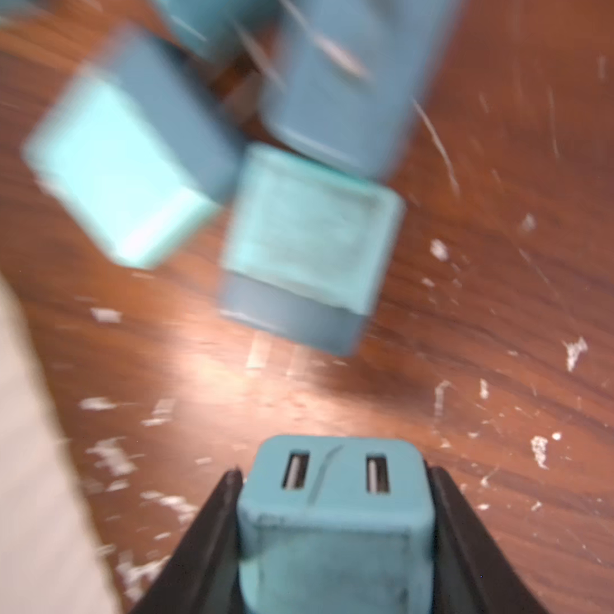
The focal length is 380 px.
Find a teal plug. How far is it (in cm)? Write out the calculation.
Position in the image: (336, 512)
Endpoints: (238, 525), (434, 525)
Size in pixels = 434 - 238 = 196 px
Real size ~ 3.5 cm
Distance = focal length * real size / size in pixels = 380 * 3.5 / 196 = 6.8 cm
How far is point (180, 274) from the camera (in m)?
0.14
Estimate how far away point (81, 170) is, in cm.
10.0
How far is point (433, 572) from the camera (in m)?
0.07
